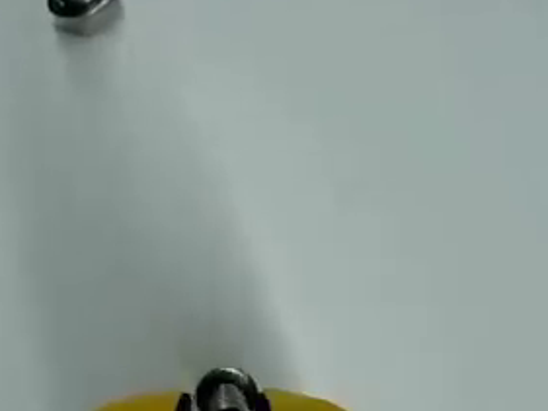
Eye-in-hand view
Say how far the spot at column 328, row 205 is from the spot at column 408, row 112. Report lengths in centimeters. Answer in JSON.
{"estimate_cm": 6.2}
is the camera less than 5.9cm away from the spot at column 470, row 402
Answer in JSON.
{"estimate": false}
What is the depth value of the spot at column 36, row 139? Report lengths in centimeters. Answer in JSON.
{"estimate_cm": 15.4}
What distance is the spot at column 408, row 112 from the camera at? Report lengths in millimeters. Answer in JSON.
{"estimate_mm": 180}
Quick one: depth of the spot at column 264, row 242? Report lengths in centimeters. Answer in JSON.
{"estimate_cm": 15.2}
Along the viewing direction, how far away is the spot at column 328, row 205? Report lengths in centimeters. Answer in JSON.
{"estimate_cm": 16.0}
